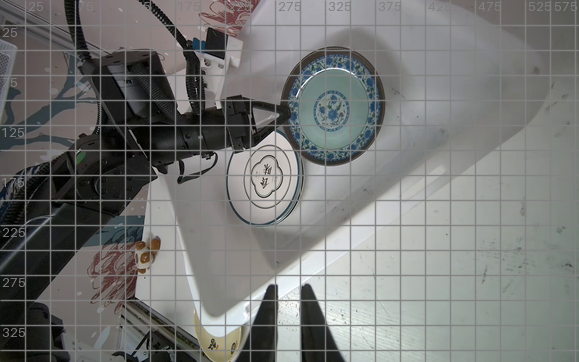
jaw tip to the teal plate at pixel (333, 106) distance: 25 cm.
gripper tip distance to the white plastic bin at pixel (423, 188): 14 cm.
